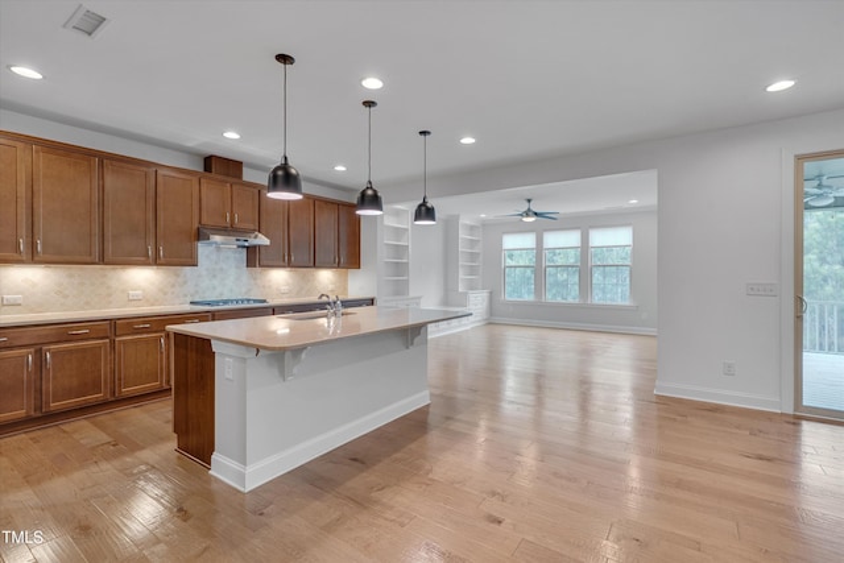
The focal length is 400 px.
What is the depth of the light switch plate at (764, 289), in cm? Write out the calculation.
Endpoints: (745, 289), (778, 289)
Real size ≈ 31.6 cm
Apparent size = 778 − 745 = 33 px
Depth = focal length × real size ÷ apparent size = 400 × 31.6 ÷ 33 = 383.0 cm
